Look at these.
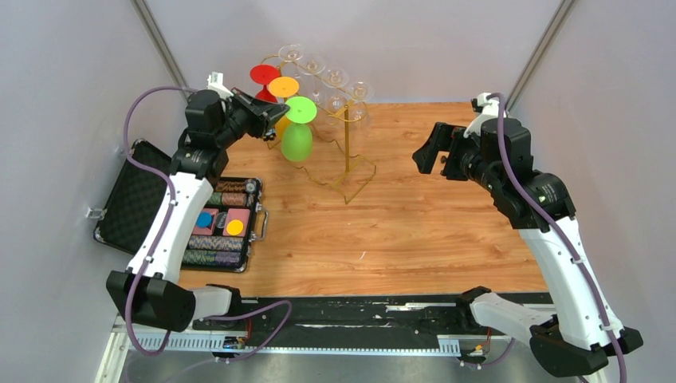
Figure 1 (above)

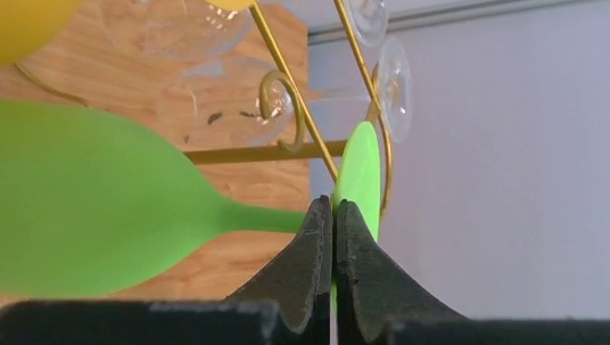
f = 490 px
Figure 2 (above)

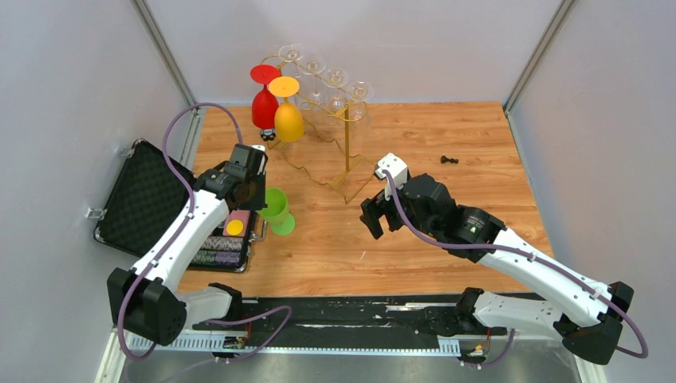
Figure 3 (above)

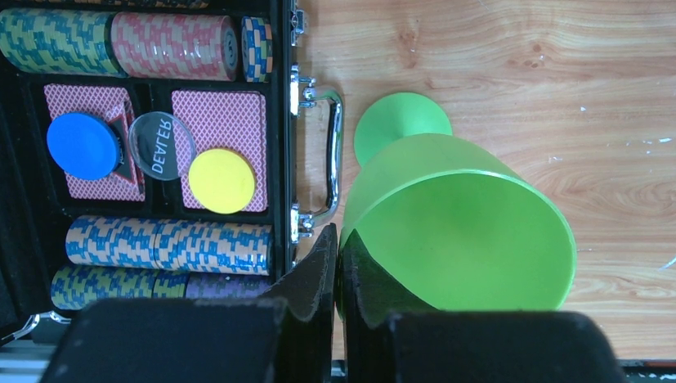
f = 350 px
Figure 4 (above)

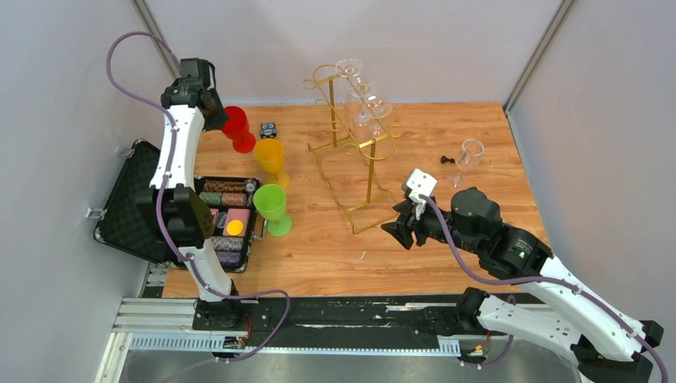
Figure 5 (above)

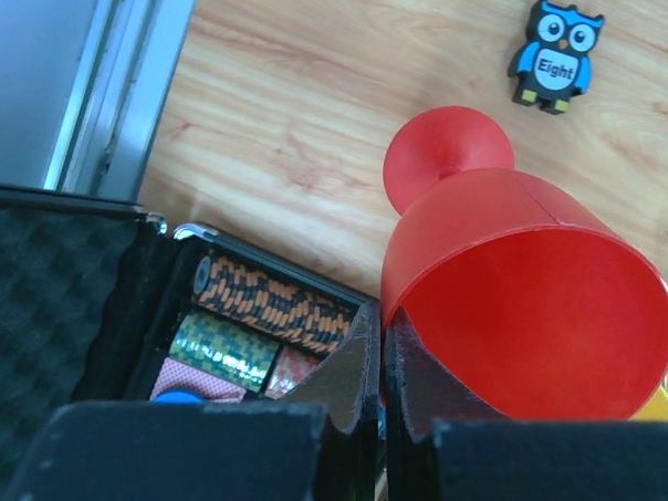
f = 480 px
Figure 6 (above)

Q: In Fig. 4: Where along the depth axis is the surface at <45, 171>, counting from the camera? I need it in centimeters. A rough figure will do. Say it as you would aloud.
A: Twenty-seven centimetres.
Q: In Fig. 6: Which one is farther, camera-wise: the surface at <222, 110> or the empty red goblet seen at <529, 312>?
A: The surface at <222, 110>.
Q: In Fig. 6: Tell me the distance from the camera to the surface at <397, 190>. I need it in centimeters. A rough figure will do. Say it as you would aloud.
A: Twenty-seven centimetres.
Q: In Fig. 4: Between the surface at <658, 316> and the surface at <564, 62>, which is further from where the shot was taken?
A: The surface at <658, 316>.
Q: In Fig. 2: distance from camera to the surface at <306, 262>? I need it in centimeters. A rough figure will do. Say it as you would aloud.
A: Ten centimetres.
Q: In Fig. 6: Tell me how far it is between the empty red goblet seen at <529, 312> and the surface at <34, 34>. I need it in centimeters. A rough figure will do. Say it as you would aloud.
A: Thirty-nine centimetres.
